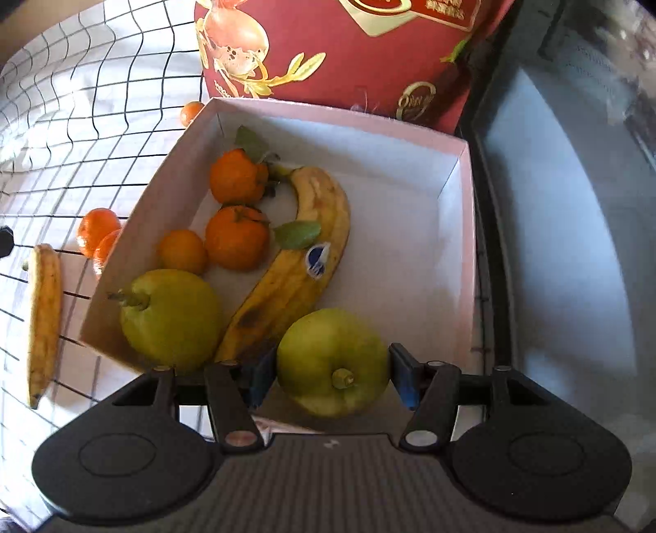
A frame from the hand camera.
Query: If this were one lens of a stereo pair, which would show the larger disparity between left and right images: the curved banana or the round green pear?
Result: the round green pear
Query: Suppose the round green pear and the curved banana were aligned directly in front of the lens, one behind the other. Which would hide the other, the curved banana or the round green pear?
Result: the round green pear
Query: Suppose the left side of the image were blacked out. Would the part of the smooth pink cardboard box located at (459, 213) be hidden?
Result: no
